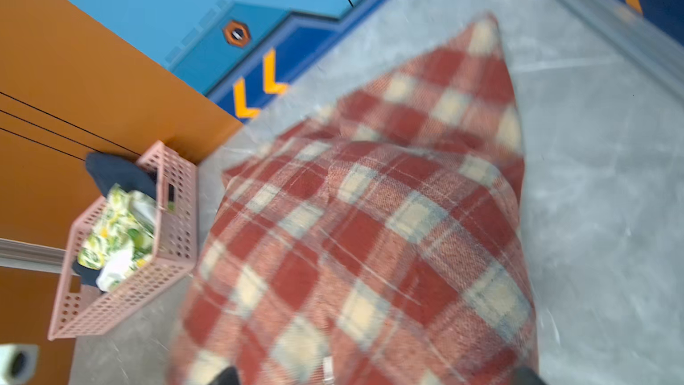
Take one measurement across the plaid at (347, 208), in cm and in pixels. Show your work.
True size ≈ 34.7 cm
Endpoints: (216, 215), (518, 201)
Apparent size = √((518 − 216)² + (215 − 201)²) = 302 px
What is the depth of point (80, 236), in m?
0.691
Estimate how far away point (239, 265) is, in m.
0.331
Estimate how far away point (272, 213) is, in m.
0.336
